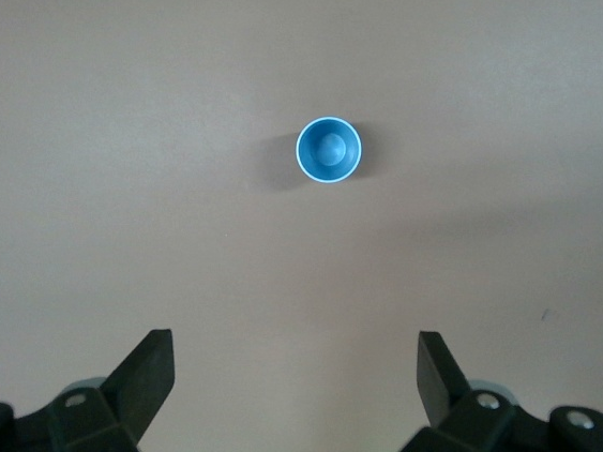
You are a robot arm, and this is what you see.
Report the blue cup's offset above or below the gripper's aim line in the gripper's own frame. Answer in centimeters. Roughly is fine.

Up 10 centimeters

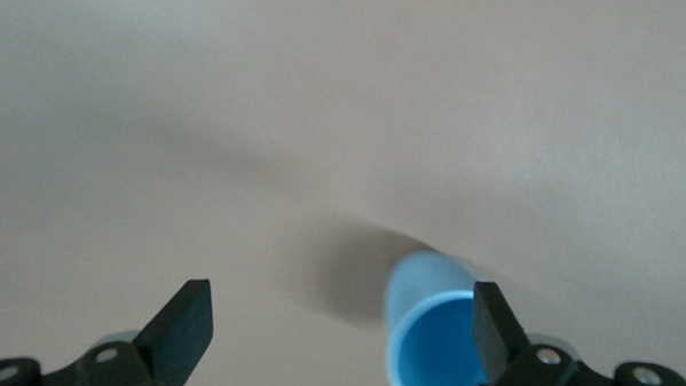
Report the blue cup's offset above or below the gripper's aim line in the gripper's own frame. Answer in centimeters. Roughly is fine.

Down 9 centimeters

